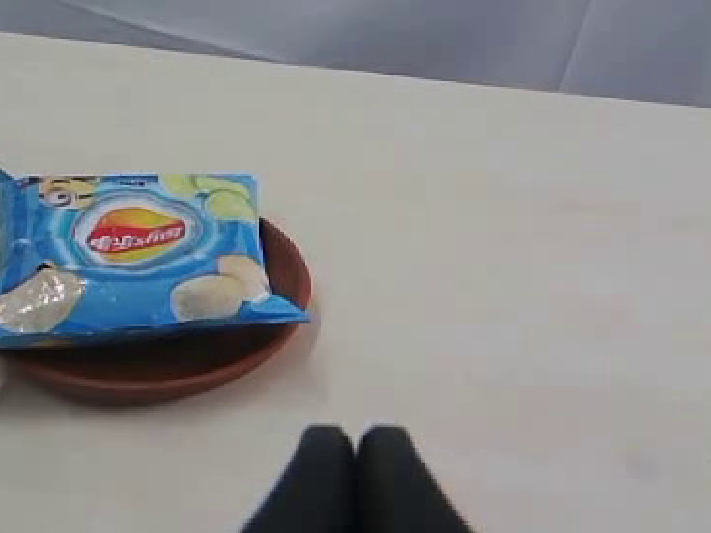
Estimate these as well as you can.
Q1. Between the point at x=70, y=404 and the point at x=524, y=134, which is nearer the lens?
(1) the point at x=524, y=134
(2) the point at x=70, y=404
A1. 2

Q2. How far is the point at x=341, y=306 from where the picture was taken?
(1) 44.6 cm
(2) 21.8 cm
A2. 1

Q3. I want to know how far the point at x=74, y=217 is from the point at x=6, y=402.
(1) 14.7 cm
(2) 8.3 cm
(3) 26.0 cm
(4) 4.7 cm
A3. 2

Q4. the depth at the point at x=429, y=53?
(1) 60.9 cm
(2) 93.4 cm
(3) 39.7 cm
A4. 2

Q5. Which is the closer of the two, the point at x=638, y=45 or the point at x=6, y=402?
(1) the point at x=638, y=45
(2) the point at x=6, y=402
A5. 2

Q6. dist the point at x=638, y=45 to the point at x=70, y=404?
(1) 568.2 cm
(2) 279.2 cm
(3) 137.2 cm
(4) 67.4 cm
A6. 4

